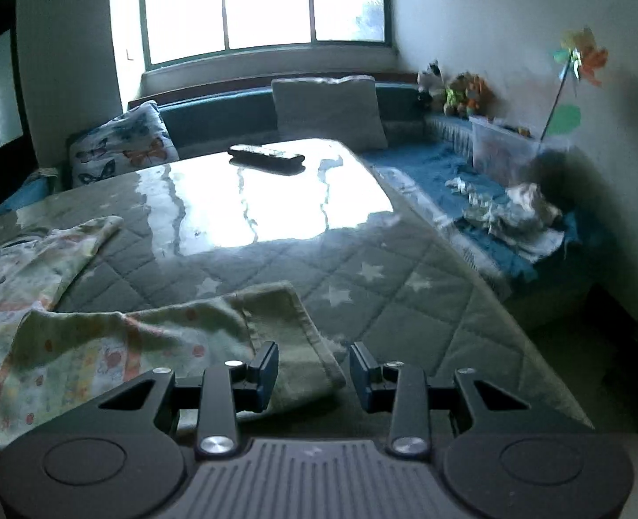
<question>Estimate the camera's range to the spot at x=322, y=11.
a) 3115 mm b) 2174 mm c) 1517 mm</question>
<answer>b)</answer>
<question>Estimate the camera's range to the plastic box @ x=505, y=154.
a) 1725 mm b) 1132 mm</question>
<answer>b)</answer>
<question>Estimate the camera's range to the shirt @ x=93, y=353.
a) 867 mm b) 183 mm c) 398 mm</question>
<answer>b)</answer>
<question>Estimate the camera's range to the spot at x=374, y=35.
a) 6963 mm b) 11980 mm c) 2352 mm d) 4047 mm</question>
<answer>c)</answer>
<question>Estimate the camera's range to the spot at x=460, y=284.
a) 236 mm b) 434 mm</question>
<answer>a)</answer>
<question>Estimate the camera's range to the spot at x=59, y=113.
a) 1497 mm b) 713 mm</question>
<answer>a)</answer>
